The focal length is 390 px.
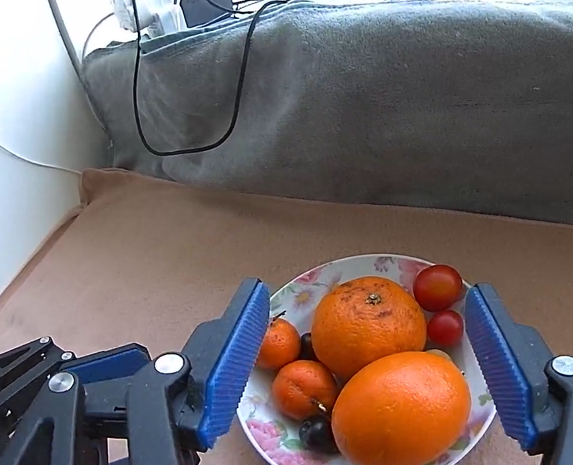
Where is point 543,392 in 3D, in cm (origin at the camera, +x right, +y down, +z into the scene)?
(5.1, 3.6, 6.3)

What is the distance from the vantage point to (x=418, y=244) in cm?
31.3

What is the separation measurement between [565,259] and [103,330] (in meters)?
0.43

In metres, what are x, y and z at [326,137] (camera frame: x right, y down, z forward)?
(0.031, -0.076, 0.303)

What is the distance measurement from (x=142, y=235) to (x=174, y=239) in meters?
0.06

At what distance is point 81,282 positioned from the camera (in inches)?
17.17

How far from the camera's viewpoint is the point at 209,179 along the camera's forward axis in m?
0.43

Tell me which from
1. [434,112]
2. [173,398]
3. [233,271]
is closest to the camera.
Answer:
[173,398]

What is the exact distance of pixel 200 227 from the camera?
434mm

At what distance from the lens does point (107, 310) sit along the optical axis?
0.39m

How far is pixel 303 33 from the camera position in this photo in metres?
0.27

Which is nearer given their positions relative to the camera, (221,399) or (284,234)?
(221,399)

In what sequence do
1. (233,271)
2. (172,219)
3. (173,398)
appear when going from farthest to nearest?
(172,219) → (233,271) → (173,398)

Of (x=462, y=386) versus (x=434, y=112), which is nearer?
(x=462, y=386)

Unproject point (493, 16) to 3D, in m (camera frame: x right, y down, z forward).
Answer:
(0.126, -0.136, 0.191)

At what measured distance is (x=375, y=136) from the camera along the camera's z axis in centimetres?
28.5

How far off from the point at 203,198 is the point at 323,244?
18.4 cm

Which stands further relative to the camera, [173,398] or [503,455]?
[503,455]

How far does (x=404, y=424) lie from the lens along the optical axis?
0.522 feet

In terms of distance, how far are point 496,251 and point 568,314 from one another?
0.08 m

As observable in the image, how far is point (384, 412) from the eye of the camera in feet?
0.54

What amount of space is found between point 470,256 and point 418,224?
0.184 ft

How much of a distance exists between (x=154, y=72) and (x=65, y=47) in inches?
9.97
